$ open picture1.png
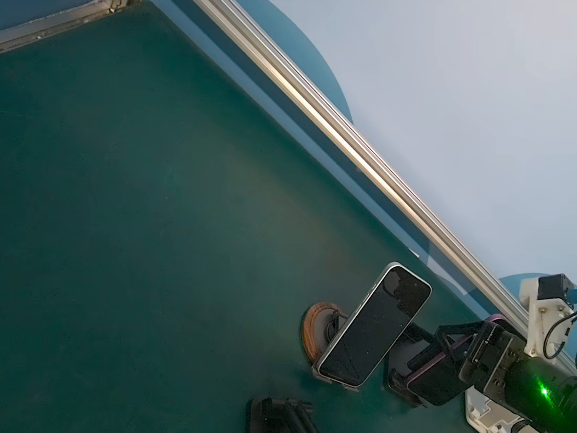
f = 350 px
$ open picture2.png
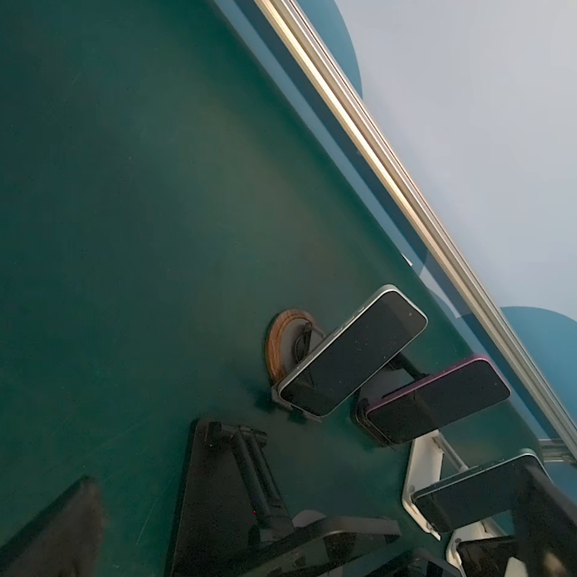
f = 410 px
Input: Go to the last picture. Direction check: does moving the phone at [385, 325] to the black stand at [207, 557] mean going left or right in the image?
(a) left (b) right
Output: (a)
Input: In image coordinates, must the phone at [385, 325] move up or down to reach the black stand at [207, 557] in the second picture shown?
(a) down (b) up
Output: (a)
